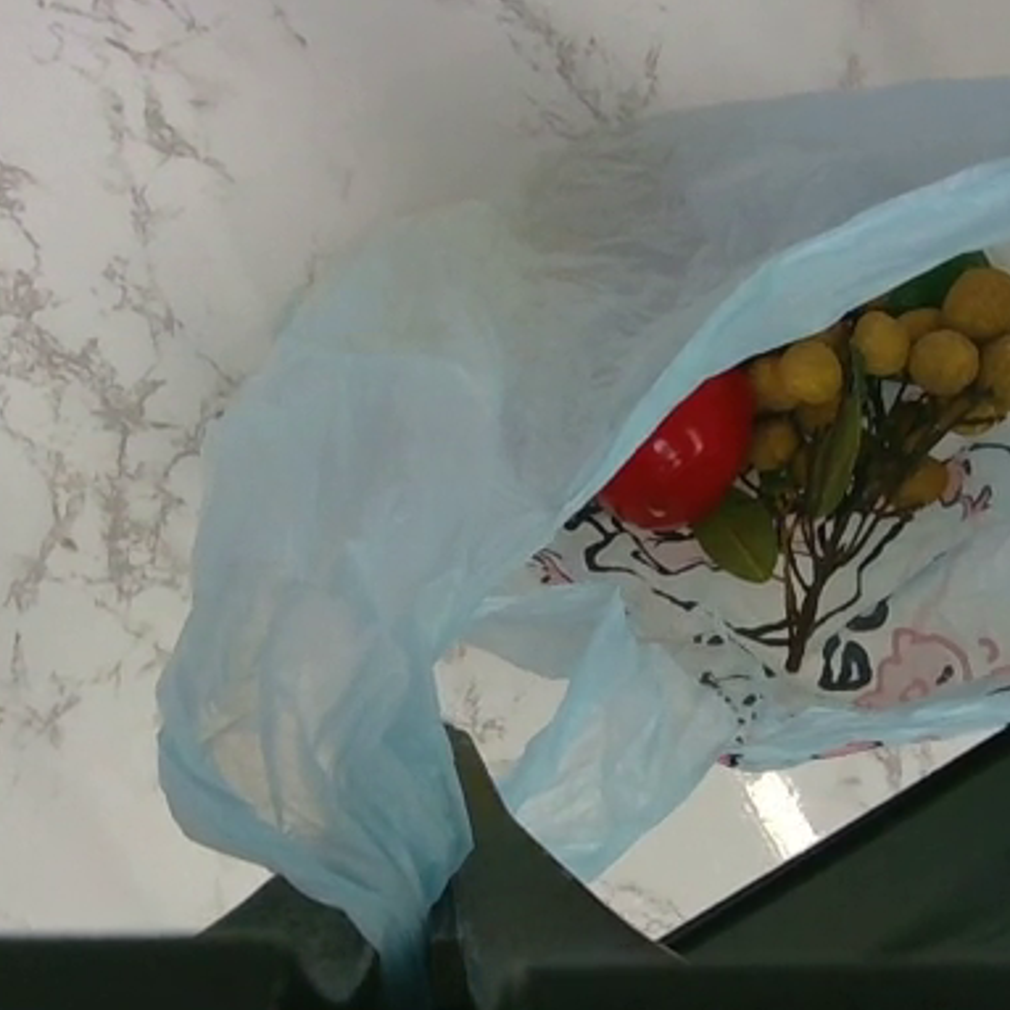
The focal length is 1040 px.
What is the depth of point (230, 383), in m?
0.46
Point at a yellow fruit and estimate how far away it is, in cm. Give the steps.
Pixel: (984, 301)
Edge pixels: (968, 337), (1001, 270)
Size in pixels = sqrt((1001 - 968)**2 + (337 - 270)**2) = 75 px
True size ~ 2.7 cm
Depth = focal length * true size / size in pixels = 1040 * 2.7 / 75 = 37.4 cm
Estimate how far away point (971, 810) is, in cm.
48.9
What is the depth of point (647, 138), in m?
0.46
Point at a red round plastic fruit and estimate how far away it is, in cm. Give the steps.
Pixel: (692, 460)
Edge pixels: (633, 525), (753, 392)
Size in pixels = sqrt((753 - 633)**2 + (525 - 392)**2) = 179 px
True size ~ 6.7 cm
Depth = focal length * true size / size in pixels = 1040 * 6.7 / 179 = 38.9 cm
